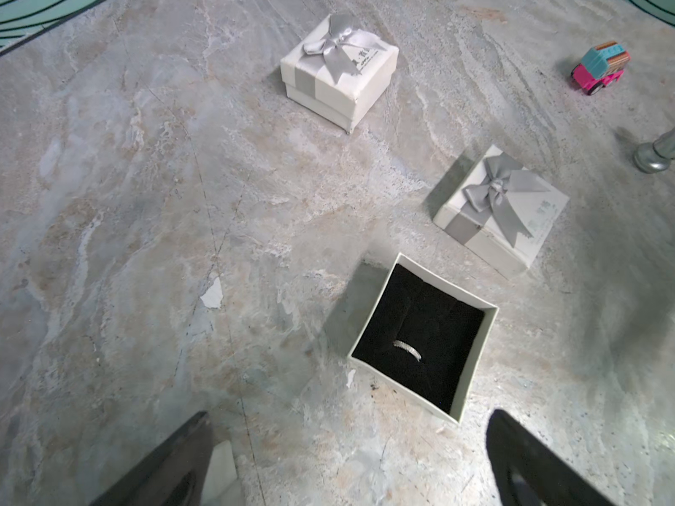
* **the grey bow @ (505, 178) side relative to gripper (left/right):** right
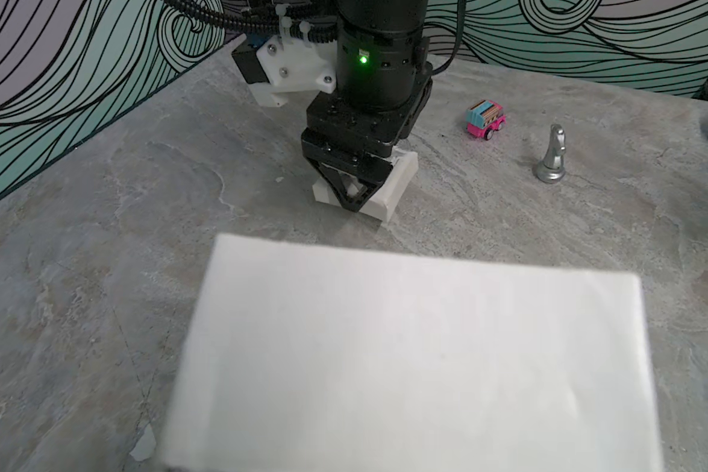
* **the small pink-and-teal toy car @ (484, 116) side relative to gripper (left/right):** right
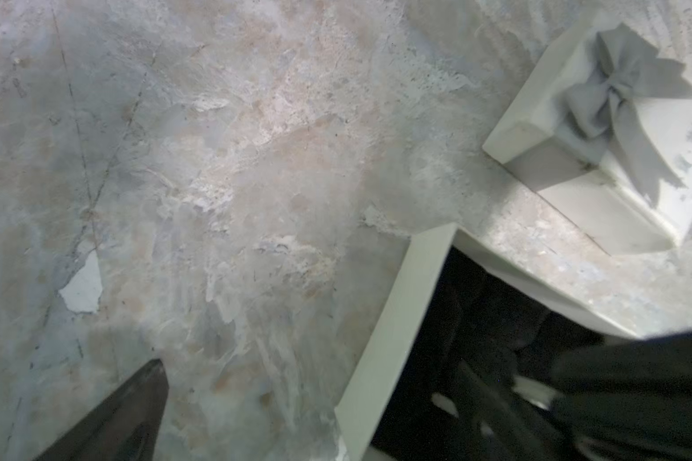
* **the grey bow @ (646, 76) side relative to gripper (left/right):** right
